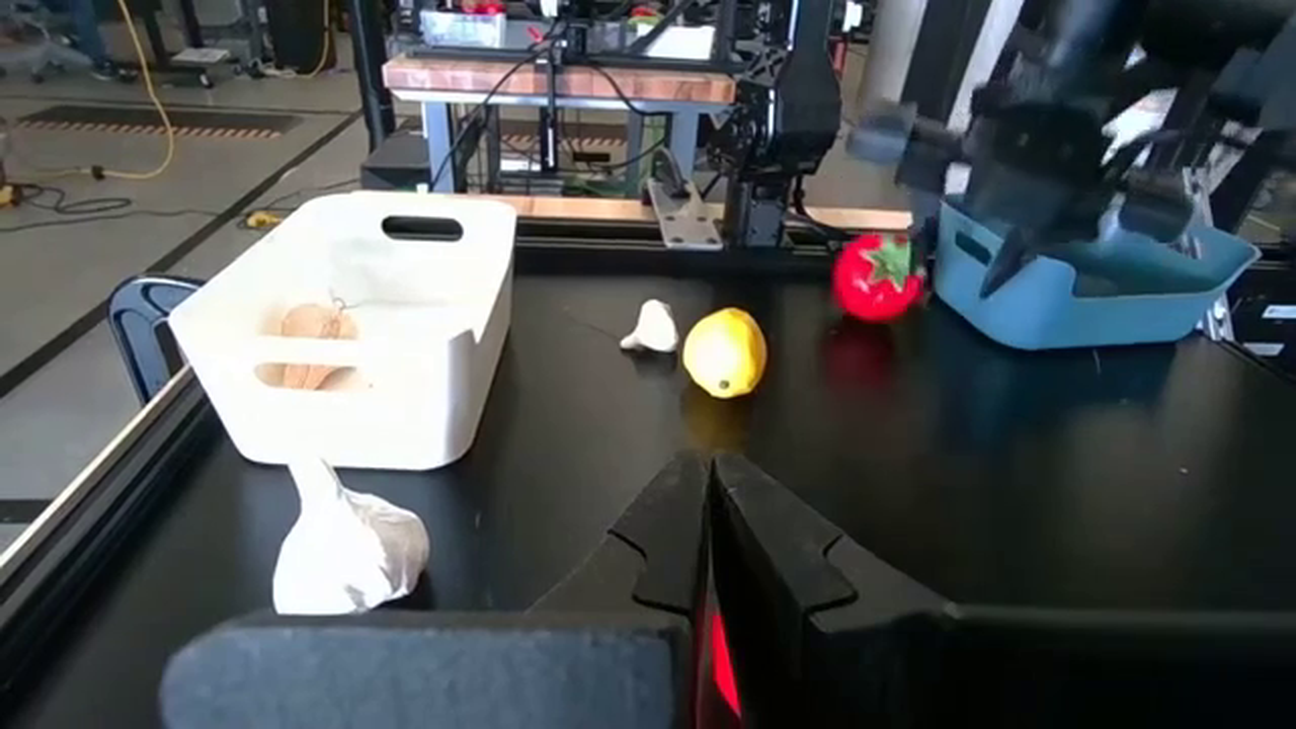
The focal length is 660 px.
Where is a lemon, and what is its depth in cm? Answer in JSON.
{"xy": [725, 341], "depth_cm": 39.9}
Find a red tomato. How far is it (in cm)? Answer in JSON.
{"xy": [875, 282], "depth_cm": 48.2}
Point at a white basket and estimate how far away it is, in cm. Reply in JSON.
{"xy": [426, 290], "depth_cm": 47.8}
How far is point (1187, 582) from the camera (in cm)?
31.2
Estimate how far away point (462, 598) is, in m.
0.281
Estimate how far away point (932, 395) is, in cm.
43.2
